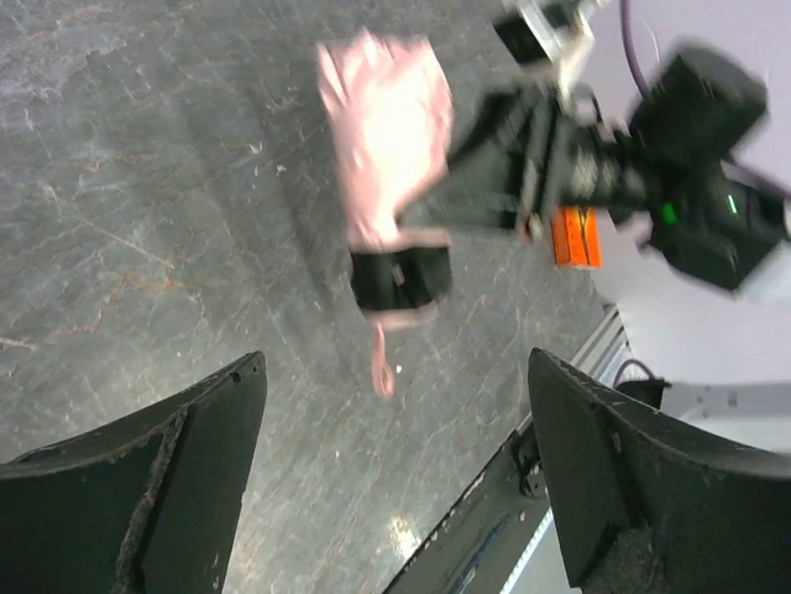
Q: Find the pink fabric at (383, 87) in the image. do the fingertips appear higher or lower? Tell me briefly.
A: In the image, the fingertips appear lower than the pink fabric at (383, 87).
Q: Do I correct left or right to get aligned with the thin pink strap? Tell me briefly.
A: For the thin pink strap, it's left.
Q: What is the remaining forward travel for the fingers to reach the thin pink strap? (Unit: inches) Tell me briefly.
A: 5.5 inches or so.
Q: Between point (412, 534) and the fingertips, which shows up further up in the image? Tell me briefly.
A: In the image, the fingertips appear further up.
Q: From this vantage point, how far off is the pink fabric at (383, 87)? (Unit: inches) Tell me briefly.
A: Around 10.8 inches.
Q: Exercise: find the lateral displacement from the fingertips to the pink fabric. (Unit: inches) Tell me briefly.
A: About 0.3 inches left, I think.
